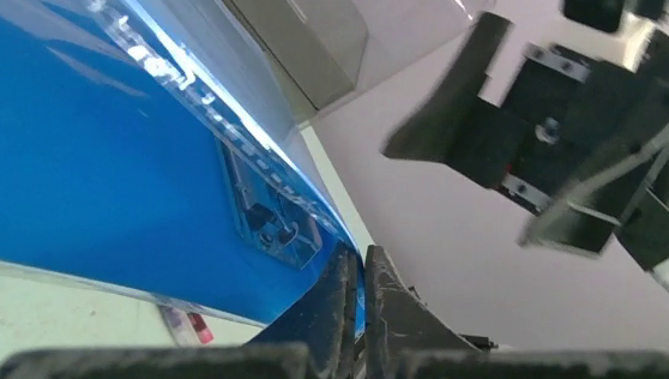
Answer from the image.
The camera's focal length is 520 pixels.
What is the range offset of the point at (x=392, y=28) behind the point at (x=438, y=127)? -> 19.1 cm
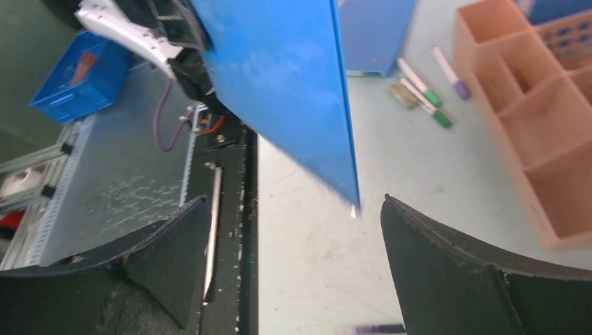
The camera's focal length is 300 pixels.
What is the range offset of the point at (x=263, y=41) behind the point at (x=165, y=223)? -> 6.2 cm
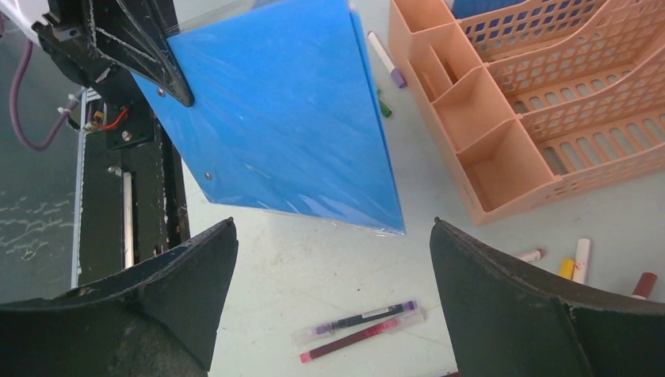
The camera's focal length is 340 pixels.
What is the range offset of the point at (x=30, y=136) behind the point at (x=638, y=88)? -> 15.1 cm
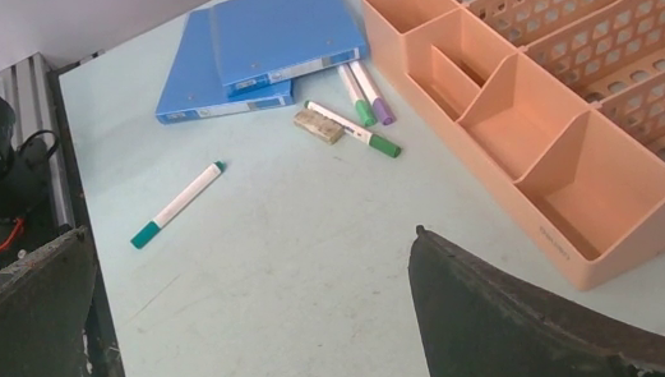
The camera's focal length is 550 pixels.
What is the range offset of the point at (x=387, y=217) behind the point at (x=386, y=350)? -> 7.2 cm
